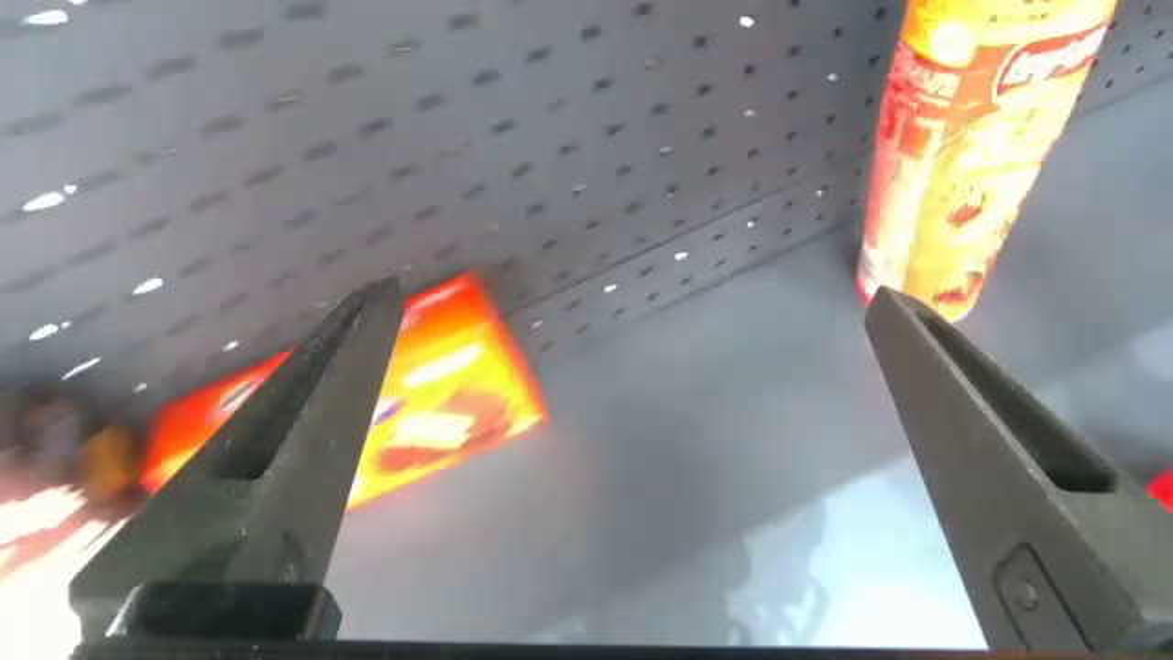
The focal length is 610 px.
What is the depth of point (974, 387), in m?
0.092
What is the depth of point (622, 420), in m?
0.360
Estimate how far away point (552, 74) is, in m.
0.269
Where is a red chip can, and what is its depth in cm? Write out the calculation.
Location: (970, 149)
Edge pixels: (879, 121), (1042, 164)
Span in pixels = sqrt((1042 - 879)^2 + (164 - 121)^2) = 169 px
Actual span: about 7.2 cm
Depth = focal length * actual span / span in pixels = 610 * 7.2 / 169 = 26.0 cm
